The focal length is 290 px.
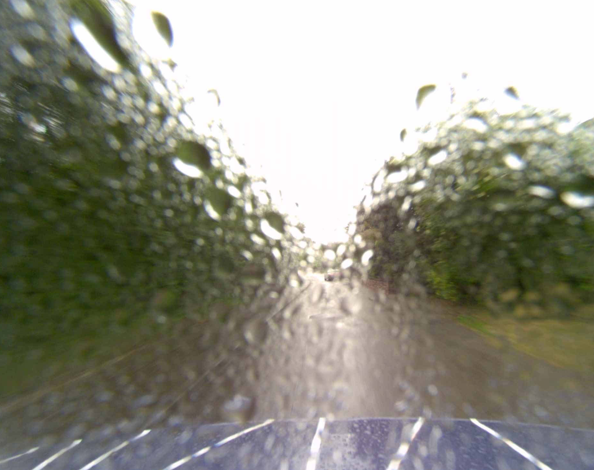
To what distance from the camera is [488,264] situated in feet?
23.9

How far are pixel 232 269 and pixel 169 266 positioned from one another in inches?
184

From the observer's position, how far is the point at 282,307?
12051 millimetres

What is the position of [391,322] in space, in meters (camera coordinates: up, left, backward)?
(-2.63, -2.88, -8.37)

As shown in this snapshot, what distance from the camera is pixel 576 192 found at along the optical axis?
574 cm

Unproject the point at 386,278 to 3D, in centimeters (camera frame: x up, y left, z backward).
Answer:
(-235, -482, -1513)

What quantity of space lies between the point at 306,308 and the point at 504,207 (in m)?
8.66

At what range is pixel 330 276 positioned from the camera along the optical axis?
1490 inches

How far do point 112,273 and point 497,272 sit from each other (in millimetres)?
7951

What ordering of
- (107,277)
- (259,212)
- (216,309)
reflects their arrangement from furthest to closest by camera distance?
(259,212) → (216,309) → (107,277)

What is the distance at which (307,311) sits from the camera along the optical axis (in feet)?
37.4

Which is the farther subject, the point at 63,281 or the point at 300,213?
the point at 300,213

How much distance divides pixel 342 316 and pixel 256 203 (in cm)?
1267

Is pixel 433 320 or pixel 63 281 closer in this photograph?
pixel 63 281

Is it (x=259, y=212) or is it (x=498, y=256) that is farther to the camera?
(x=259, y=212)

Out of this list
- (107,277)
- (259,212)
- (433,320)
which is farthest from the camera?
(259,212)

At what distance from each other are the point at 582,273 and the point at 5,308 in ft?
33.3

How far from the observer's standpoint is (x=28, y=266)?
167 inches

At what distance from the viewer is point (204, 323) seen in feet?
27.0

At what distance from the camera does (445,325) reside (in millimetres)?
7081

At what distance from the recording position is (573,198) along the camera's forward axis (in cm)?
601

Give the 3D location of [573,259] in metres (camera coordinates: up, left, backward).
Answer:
(-0.53, -6.16, -5.96)

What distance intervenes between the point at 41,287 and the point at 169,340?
2.95 metres
